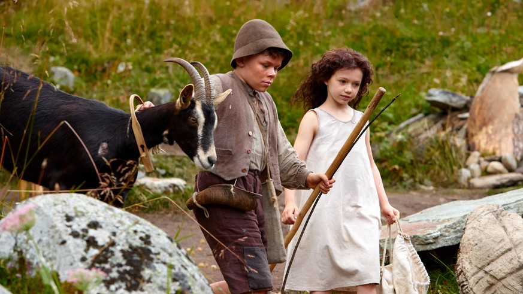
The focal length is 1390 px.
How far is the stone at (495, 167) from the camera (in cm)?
1771.9
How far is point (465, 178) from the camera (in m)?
17.750
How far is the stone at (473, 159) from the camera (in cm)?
1821.9
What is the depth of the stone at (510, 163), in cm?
1781.2
